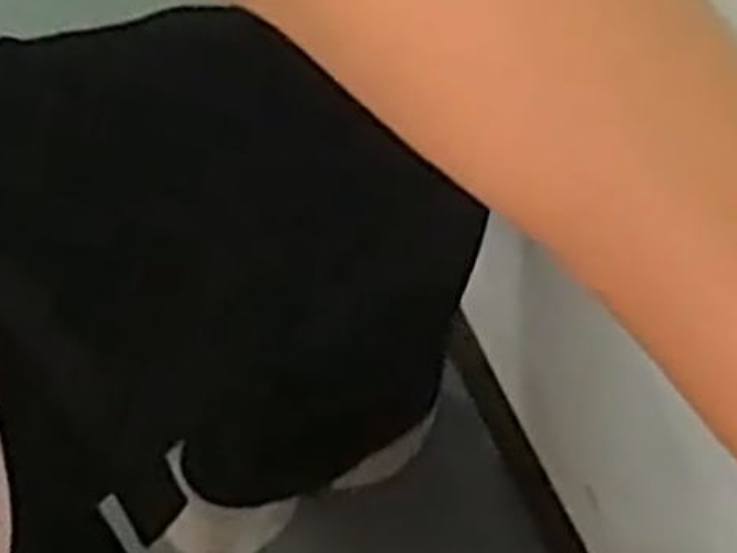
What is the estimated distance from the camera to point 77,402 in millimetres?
552

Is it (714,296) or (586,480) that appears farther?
(586,480)

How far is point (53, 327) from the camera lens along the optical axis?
51.6 cm

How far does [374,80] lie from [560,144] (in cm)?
4.7

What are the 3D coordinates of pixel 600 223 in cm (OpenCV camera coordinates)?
(5.6, -1.3, 29.3)

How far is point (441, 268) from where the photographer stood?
24.71 inches

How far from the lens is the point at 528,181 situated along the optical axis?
0.29 m

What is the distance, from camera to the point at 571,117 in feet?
0.93

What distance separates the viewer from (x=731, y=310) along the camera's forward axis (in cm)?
28.8

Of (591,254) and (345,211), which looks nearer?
(591,254)

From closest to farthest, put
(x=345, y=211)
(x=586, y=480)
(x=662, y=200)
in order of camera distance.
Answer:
1. (x=662, y=200)
2. (x=345, y=211)
3. (x=586, y=480)

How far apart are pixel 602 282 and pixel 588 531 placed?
64.1 centimetres

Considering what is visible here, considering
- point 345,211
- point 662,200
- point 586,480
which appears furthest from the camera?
point 586,480

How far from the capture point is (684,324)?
295 mm

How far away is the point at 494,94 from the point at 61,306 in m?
0.29

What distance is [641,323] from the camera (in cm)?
30.1

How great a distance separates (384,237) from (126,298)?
5.29 inches

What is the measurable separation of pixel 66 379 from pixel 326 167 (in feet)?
0.55

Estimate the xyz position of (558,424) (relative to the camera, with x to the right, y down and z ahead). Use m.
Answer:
(0.135, 0.105, 0.861)

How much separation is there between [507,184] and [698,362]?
0.213 feet

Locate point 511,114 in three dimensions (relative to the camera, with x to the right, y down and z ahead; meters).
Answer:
(0.034, -0.038, 0.288)

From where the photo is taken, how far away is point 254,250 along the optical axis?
0.60 m
